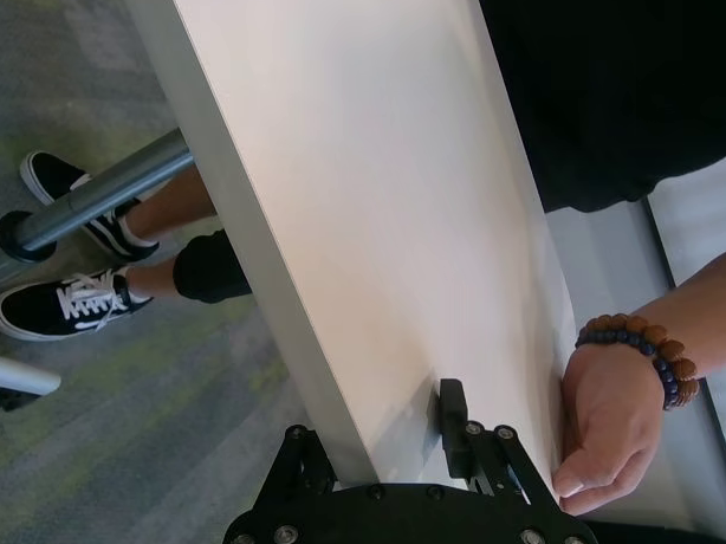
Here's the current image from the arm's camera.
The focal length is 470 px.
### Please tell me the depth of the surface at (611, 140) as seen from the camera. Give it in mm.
457 millimeters.

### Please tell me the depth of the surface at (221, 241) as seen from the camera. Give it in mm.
738 millimeters.

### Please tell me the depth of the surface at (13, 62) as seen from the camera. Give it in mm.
840 millimeters.

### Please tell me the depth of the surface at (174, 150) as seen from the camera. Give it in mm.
350 millimeters.

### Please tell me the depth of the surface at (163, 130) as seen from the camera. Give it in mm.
1093 millimeters.

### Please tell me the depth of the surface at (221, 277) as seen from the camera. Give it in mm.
735 millimeters.

